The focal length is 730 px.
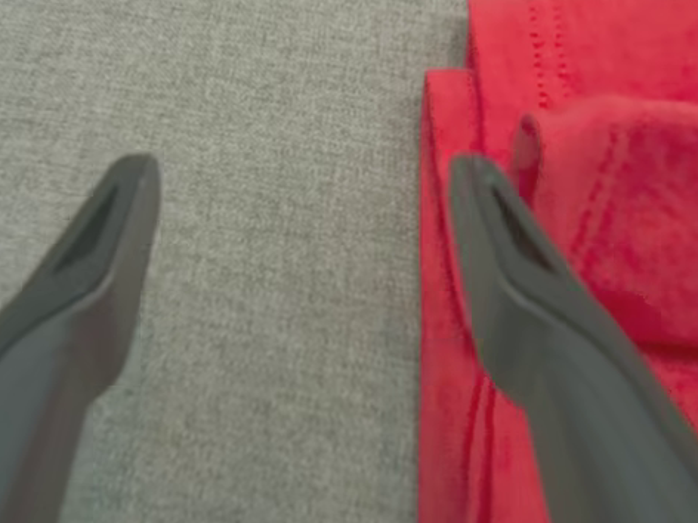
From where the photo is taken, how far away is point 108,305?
81 mm

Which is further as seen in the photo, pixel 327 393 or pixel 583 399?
pixel 327 393

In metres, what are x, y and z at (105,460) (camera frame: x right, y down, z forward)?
(-0.039, 0.032, 0.122)

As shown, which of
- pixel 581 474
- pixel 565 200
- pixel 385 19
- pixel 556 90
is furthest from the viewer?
pixel 385 19

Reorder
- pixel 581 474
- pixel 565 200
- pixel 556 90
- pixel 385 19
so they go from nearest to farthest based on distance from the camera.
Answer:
pixel 581 474, pixel 565 200, pixel 556 90, pixel 385 19

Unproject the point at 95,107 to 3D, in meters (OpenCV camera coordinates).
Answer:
(-0.053, -0.033, 0.146)

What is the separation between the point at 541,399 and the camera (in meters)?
0.08

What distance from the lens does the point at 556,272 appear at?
84 mm

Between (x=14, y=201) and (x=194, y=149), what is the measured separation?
0.04 meters

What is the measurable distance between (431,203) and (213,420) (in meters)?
0.06

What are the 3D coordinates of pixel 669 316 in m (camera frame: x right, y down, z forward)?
(0.052, 0.008, 0.125)

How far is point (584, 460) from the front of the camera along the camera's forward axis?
0.237 ft

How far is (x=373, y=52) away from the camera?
163 millimetres

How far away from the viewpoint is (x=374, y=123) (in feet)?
0.50

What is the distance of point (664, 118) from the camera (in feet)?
0.38

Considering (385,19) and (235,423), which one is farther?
(385,19)

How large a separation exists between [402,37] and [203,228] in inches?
2.67

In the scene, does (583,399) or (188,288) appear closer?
(583,399)

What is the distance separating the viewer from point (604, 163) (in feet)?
0.39

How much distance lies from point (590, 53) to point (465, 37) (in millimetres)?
33

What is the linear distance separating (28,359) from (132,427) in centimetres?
5.5

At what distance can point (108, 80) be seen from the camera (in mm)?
149
